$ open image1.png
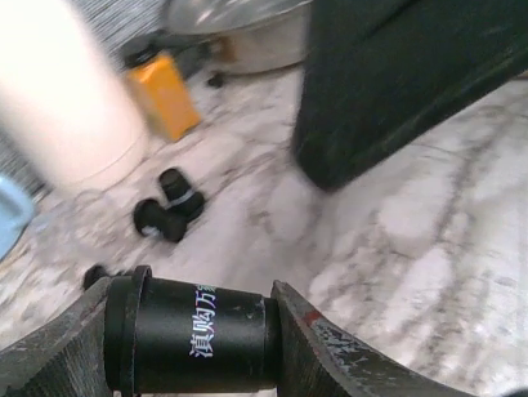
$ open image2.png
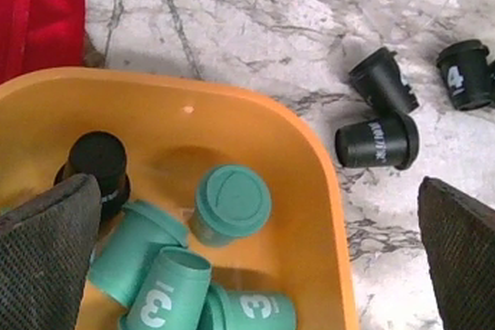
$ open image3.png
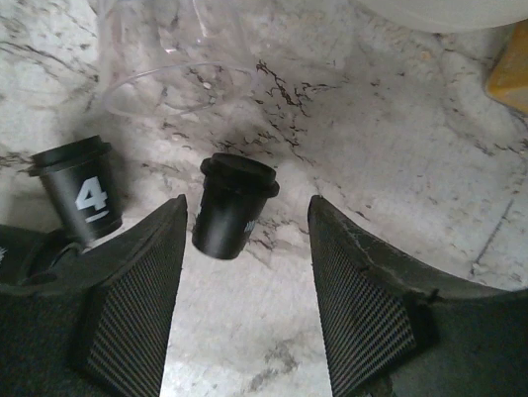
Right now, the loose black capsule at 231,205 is 1.6 centimeters from the gripper tips.
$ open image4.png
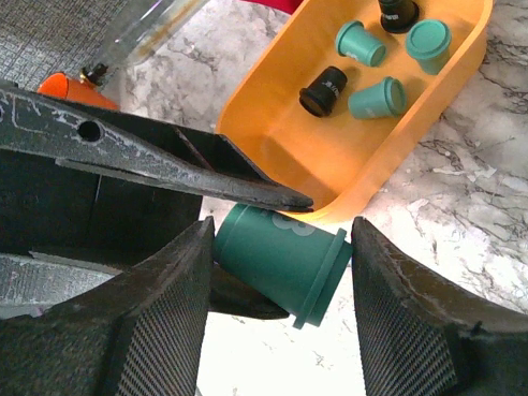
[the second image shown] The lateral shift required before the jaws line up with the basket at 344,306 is 3.9 centimeters to the right.
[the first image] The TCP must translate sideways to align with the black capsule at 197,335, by 0.5 centimeters to the right.
